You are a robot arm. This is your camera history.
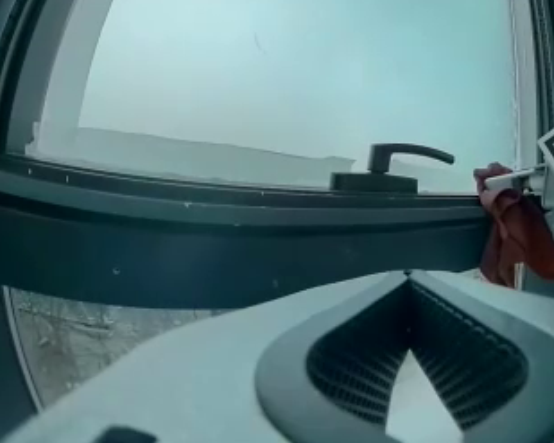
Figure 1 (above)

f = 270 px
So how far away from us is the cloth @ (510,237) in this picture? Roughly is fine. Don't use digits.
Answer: Two hundred eighty-six millimetres
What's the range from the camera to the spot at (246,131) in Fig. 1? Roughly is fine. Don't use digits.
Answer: Three hundred four millimetres
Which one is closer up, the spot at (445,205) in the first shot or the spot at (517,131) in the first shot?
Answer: The spot at (445,205) in the first shot
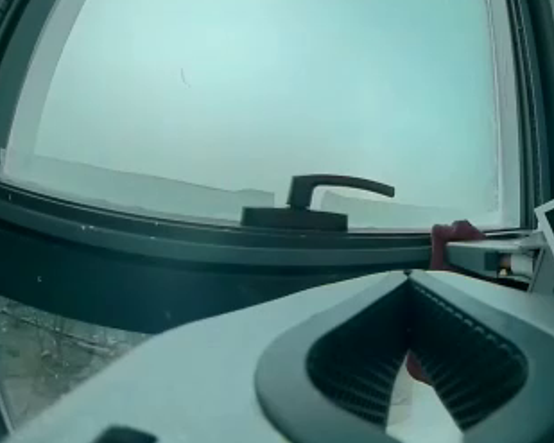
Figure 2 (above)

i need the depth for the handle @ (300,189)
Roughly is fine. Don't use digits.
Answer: Three hundred eighteen millimetres
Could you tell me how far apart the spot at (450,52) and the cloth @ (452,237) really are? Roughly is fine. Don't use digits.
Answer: Three hundred fifty-eight millimetres
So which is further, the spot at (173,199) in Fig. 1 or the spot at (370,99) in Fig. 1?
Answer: The spot at (370,99) in Fig. 1
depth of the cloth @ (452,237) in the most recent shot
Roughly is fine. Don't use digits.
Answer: Two hundred sixty-six millimetres
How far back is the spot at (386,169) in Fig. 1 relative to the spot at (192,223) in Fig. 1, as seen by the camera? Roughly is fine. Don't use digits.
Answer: Seventy-two millimetres
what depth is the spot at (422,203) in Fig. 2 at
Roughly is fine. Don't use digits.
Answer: Three hundred seventy-six millimetres
